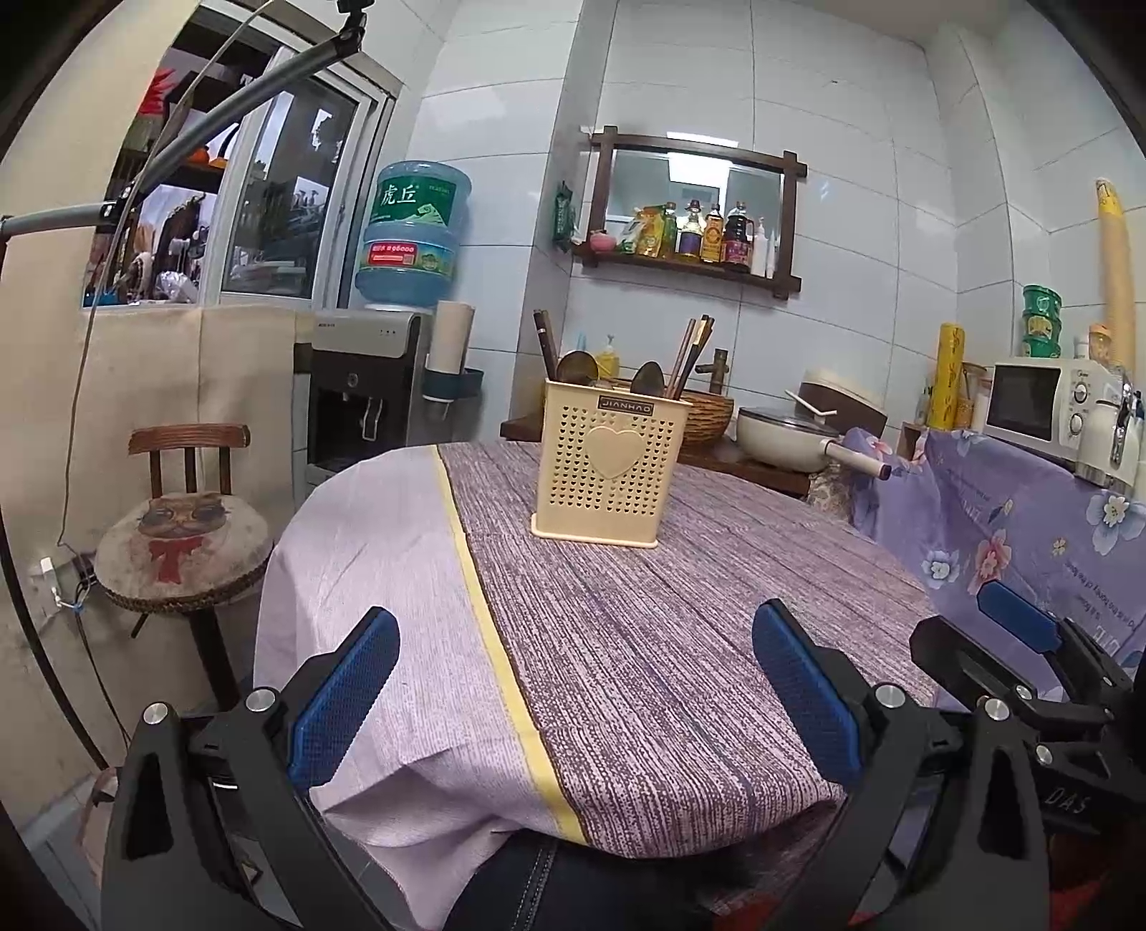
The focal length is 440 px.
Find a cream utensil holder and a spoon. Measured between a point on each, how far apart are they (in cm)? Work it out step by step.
Cream utensil holder: at (610, 444), depth ≈ 41.4 cm
Spoon: at (650, 379), depth ≈ 45.8 cm
Gap in the image plane ≈ 8.8 cm
Depth gap = 45.8 - 41.4 = 4.4 cm
Total distance = √(gap in the image plane² + depth gap²) = √(8.8² + 4.4²) = 9.8 cm
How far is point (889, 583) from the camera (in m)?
0.42
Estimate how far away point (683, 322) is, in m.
1.38
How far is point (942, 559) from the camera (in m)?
0.85
